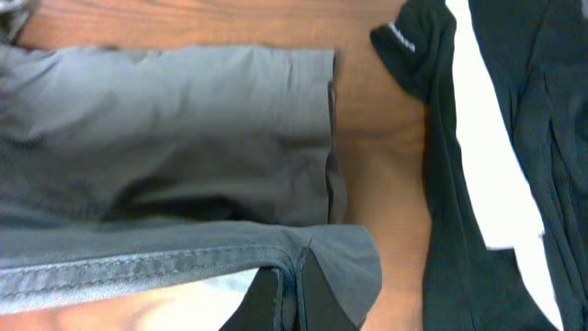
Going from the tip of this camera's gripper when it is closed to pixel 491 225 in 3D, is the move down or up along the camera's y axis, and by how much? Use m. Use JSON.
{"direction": "down", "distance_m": 0.032}

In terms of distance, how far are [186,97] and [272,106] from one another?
116mm

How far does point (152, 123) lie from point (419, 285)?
376mm

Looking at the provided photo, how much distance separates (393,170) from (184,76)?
0.30 metres

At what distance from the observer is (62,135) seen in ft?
1.25

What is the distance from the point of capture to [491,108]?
34.7cm

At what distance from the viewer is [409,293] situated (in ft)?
1.08

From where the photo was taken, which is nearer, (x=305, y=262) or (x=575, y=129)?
(x=305, y=262)

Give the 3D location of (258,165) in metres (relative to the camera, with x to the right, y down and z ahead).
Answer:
(-0.040, 0.002, 0.368)

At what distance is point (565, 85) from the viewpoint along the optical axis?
332mm

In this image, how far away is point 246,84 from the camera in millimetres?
392

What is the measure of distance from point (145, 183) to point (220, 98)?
140mm

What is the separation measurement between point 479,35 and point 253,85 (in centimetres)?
29.4

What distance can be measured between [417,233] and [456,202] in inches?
2.18

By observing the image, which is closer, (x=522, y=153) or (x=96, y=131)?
(x=522, y=153)

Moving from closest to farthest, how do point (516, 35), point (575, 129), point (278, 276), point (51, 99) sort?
point (278, 276) < point (575, 129) < point (516, 35) < point (51, 99)

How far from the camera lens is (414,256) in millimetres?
337

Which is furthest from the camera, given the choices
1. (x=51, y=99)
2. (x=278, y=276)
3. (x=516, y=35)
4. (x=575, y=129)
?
(x=51, y=99)

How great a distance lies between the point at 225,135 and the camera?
37.8cm

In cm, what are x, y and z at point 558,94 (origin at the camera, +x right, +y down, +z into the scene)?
(29.9, -7.8, 33.1)

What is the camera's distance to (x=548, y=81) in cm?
33.7

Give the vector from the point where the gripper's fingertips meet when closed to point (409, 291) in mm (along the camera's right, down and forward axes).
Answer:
(131, 106, 234)

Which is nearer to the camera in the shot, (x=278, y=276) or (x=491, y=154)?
(x=278, y=276)

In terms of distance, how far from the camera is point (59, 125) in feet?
1.26

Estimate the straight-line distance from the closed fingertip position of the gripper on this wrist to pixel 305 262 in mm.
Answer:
17

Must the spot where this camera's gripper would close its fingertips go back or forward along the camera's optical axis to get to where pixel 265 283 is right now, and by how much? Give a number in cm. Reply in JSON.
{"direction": "back", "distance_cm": 2.5}

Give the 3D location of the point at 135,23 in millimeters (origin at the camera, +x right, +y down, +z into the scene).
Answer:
(-234, -211, 443)
